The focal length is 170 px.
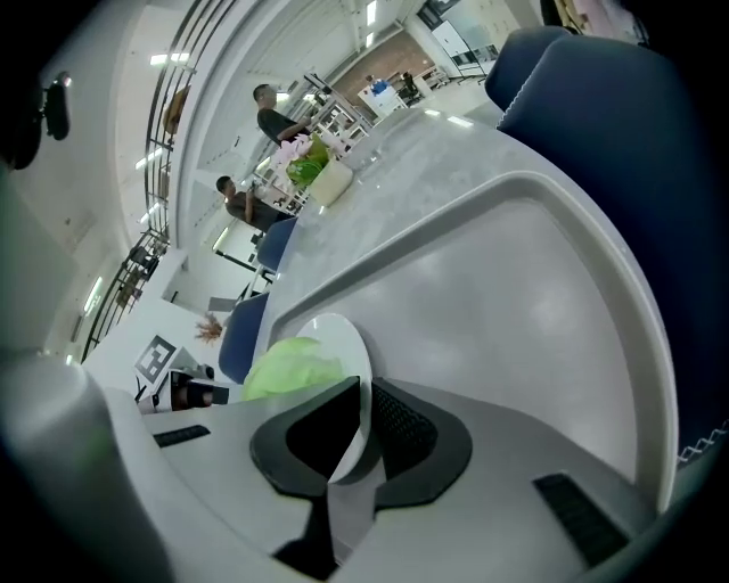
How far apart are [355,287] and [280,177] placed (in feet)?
1.262

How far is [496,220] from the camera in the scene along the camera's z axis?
9.4 centimetres

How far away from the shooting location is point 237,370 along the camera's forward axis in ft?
1.514

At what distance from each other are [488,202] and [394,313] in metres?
0.106

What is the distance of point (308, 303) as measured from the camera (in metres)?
0.224

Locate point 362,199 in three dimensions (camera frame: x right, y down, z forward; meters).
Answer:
(-0.006, -0.179, 0.298)

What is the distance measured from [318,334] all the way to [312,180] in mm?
414

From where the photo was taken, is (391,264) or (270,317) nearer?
(391,264)

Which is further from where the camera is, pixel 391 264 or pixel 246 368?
pixel 246 368

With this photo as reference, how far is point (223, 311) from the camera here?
50.07 inches

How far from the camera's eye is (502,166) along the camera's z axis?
0.382 ft

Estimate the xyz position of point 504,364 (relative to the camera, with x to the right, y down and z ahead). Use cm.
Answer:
(6.6, 3.3, 6.7)

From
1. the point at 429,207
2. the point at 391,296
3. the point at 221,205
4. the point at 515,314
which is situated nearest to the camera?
the point at 515,314

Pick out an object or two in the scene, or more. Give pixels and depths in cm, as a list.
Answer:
- flower planter [324, 175]: 37.4 cm

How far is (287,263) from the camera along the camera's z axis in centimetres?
52.6

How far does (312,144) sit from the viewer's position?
0.320 meters

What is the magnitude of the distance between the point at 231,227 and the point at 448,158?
24.712 ft

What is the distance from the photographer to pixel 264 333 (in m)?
0.424
